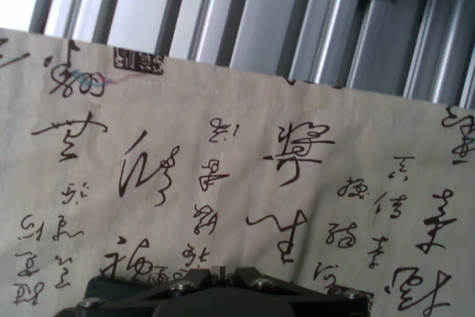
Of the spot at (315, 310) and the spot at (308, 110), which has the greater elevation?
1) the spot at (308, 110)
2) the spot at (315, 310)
2

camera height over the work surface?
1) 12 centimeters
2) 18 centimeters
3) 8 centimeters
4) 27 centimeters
4

